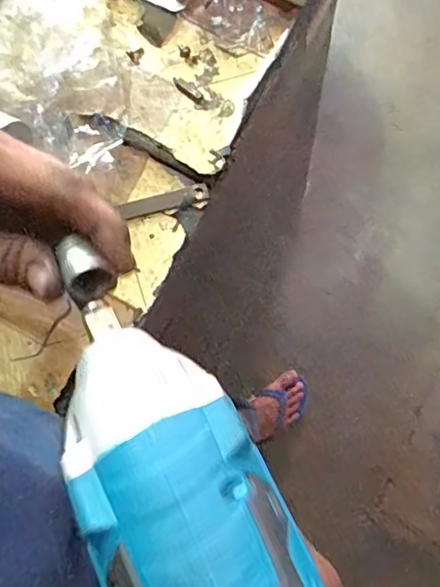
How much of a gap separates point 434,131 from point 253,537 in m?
1.309

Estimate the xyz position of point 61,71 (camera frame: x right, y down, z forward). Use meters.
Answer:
(-0.144, -0.201, 0.478)

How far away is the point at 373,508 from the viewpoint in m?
1.326

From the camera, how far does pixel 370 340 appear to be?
130.1 cm

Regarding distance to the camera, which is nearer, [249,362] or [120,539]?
[120,539]

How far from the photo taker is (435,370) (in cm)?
128.7

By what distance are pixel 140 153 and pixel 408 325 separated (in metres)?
0.981

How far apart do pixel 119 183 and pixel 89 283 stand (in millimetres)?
255

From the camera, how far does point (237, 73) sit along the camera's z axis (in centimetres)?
46.4

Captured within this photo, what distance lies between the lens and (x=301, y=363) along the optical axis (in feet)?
4.287

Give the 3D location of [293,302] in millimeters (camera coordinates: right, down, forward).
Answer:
(184, 19, 1319)

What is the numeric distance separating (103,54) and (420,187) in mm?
975

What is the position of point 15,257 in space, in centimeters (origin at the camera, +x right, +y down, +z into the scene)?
(-8.8, -1.7, 24.2)

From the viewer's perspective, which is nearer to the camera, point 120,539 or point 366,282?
point 120,539

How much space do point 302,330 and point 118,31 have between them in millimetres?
938

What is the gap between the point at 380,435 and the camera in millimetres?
1332

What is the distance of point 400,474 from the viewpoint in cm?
130.9

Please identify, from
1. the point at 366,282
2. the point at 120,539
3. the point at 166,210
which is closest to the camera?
the point at 120,539

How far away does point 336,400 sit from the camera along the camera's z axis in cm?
134.1

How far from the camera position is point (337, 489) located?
1342 millimetres

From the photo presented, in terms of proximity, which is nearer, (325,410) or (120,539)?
(120,539)

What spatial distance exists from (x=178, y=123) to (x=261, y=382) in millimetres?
904

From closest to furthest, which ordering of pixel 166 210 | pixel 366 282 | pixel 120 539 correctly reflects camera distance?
pixel 120 539 → pixel 166 210 → pixel 366 282
